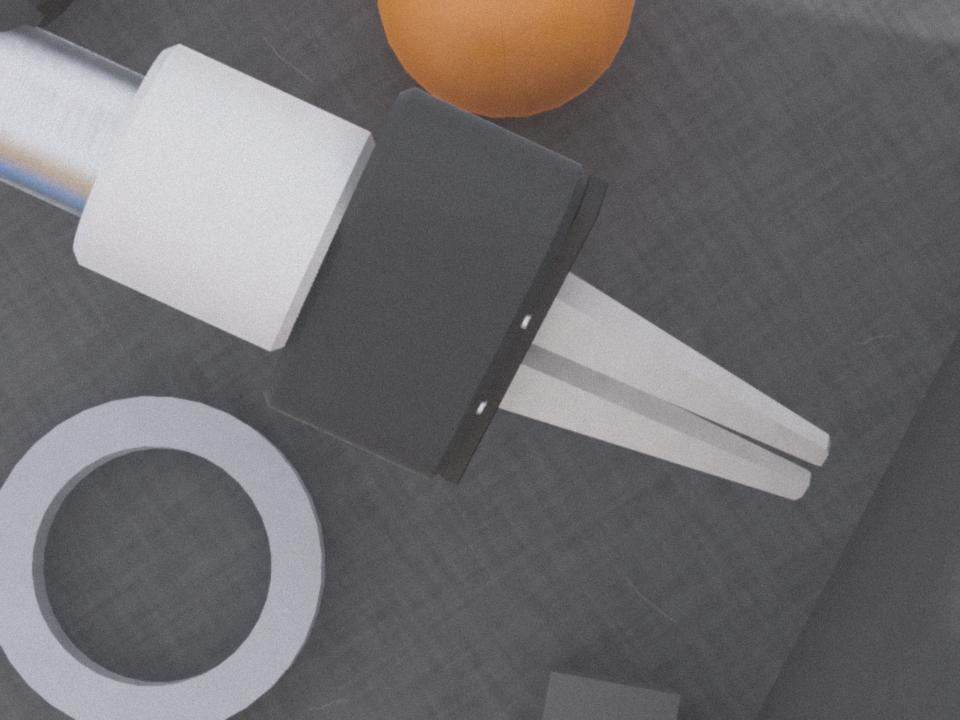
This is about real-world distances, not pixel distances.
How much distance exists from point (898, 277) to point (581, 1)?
149mm

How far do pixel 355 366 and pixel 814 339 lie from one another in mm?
181

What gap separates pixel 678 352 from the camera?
0.788 meters

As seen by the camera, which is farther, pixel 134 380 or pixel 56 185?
pixel 134 380

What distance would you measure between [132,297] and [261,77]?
84 millimetres

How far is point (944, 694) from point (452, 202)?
0.215 metres

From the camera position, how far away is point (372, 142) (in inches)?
30.79

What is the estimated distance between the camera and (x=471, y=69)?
83.3 centimetres

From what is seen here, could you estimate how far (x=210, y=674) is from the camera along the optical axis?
0.859 meters

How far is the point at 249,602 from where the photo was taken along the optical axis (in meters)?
0.885

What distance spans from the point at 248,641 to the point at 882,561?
0.204 m

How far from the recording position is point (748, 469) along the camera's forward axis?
2.623 feet

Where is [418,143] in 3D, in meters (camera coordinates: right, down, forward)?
(-0.017, -0.060, 0.750)

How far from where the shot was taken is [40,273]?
891 mm

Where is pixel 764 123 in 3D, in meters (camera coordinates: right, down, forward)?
(0.094, -0.078, 0.896)

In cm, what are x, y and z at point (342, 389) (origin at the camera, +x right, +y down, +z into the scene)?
(-4.0, 0.9, 78.9)

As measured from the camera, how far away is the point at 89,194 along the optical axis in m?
0.772

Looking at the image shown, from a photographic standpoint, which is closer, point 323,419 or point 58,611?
point 323,419

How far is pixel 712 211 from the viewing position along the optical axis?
0.894m

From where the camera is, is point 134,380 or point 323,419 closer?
point 323,419

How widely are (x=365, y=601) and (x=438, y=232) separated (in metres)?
0.176
